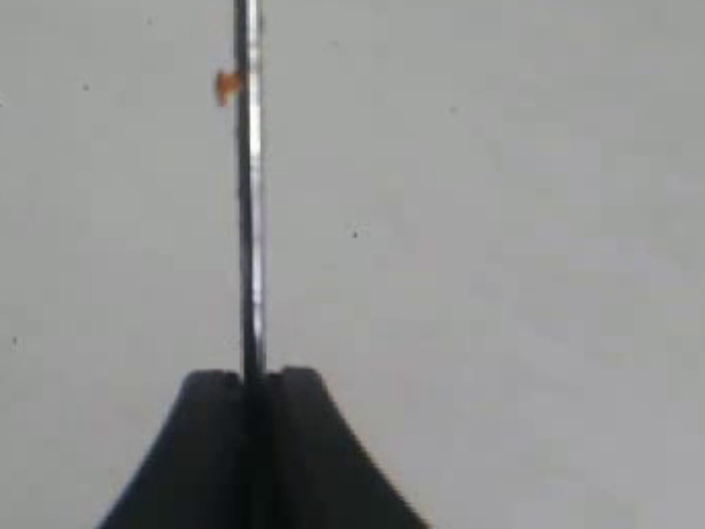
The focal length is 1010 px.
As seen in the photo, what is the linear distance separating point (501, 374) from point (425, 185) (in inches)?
1.86

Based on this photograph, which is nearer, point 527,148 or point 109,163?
point 109,163

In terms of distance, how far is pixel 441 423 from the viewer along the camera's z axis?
24.2 cm

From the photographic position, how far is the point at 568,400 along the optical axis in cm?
25.0

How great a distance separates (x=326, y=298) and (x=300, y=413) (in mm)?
133

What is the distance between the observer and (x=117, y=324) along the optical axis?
226 mm

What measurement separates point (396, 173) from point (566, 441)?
2.90 inches

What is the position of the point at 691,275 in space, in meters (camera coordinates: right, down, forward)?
(0.082, 0.002, 0.260)

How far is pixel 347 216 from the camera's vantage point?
0.786 feet

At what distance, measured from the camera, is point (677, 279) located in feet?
0.85

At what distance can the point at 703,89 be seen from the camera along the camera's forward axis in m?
0.26

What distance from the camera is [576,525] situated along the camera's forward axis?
0.25 meters

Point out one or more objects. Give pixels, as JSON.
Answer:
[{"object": "skewer", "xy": [249, 19]}]

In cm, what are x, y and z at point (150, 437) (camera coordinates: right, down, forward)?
(-4.5, 3.9, 22.6)

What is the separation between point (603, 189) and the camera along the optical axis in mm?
256
